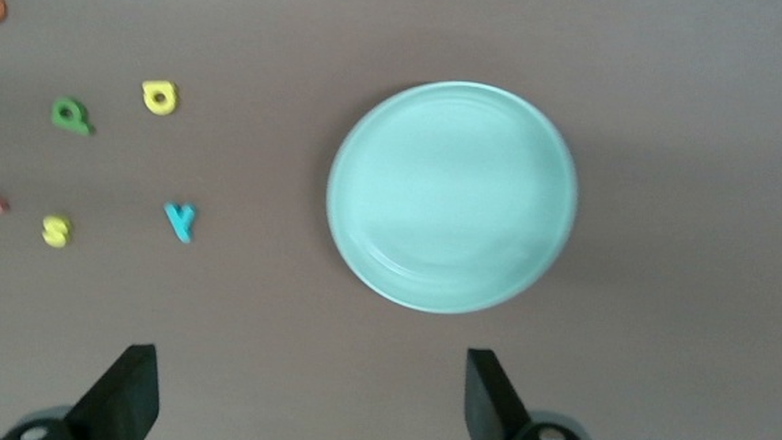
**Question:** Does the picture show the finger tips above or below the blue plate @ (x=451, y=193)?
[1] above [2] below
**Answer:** [2] below

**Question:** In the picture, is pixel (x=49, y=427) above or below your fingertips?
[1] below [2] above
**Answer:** [1] below

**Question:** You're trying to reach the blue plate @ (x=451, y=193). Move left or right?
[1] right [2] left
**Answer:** [1] right

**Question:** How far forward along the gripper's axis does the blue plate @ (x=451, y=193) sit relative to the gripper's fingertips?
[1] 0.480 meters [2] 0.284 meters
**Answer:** [2] 0.284 meters

